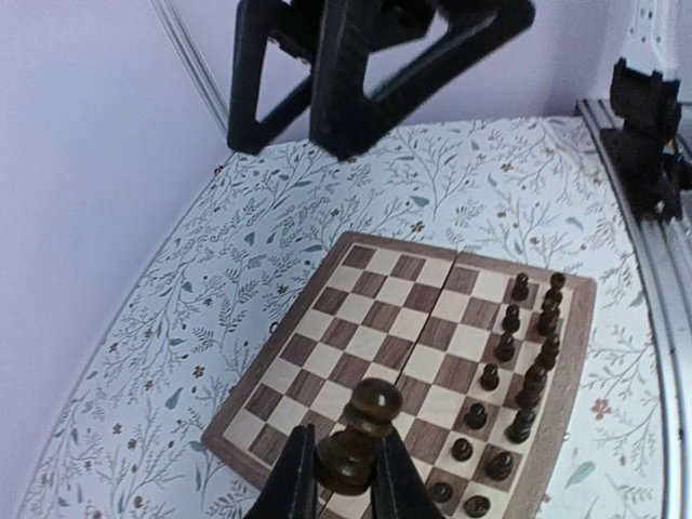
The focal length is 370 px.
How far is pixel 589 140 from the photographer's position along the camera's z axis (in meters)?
0.45

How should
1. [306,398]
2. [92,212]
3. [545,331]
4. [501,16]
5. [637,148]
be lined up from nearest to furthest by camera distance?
[501,16], [545,331], [306,398], [637,148], [92,212]

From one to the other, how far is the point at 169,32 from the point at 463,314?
76.0 cm

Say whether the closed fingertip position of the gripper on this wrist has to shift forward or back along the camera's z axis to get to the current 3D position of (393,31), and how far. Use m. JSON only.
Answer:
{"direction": "forward", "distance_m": 0.044}

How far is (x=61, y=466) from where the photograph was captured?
0.34 metres

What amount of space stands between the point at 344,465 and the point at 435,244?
364 mm

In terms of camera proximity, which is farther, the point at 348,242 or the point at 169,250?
the point at 169,250

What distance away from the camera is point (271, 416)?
303 millimetres

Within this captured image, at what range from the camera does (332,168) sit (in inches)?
23.52

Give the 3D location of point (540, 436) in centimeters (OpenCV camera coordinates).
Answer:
(14.4, 13.2, 22.1)

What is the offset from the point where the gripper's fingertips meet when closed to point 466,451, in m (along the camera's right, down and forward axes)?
(0.088, 0.089, 0.135)

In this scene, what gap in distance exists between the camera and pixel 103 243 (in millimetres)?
532

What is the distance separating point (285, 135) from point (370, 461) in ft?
2.50

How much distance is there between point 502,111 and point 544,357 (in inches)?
19.87

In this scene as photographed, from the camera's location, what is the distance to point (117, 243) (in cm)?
55.9

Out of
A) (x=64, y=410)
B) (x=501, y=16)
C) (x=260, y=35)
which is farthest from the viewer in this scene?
(x=64, y=410)

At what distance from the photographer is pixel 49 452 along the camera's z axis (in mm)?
365

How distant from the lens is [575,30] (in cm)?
44.1

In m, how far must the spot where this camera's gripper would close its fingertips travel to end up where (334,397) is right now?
0.22

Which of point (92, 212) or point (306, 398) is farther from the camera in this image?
point (92, 212)

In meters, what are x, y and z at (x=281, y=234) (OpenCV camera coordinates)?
(-0.087, -0.029, 0.521)

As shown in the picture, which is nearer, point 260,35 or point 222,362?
point 260,35

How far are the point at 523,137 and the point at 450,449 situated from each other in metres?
0.46

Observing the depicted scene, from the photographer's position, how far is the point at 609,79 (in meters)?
0.48

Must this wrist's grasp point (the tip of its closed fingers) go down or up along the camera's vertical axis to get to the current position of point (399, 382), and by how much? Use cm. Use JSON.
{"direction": "down", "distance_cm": 5.3}

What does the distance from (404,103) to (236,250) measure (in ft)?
1.53

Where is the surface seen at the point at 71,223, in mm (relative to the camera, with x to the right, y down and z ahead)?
(-430, -50, 476)
